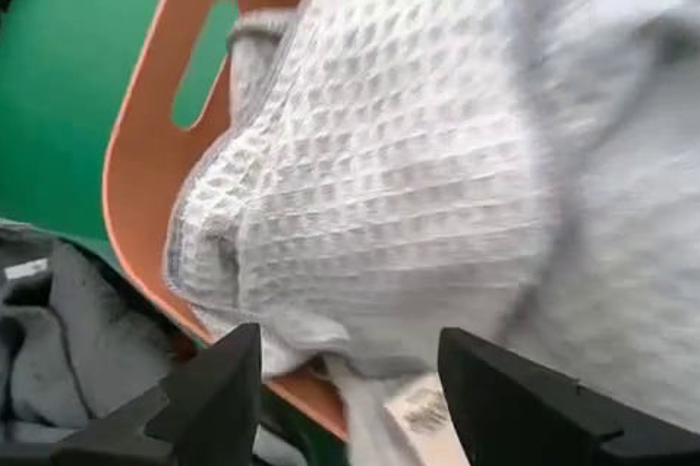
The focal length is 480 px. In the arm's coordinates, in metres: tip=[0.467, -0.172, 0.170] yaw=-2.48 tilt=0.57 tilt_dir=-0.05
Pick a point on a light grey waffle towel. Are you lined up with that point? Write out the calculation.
Light grey waffle towel: pixel (358, 245)
Spot straight below the gripper: (397, 328)
Gap right in the image ≈ -0.009 m
Gap up in the image ≈ 0.023 m
Image right, in the arm's axes = (cos(yaw), sin(yaw)) = (cos(-2.48), sin(-2.48)) = (-0.789, -0.614)
Image up, in the arm's axes = (-sin(yaw), cos(yaw)) = (0.614, -0.789)
Move = gap right × image right + gap up × image up = -0.009 × (-0.789, -0.614) + 0.023 × (0.614, -0.789) = (0.021, -0.013) m
Target = tip + move = (0.467, -0.172) + (0.021, -0.013) = (0.488, -0.185) m
Length of the move = √(0.021² + (-0.013)²) = 0.025 m
Lined up (within 0.02 m)? 0.025 ≥ 0.02, so no
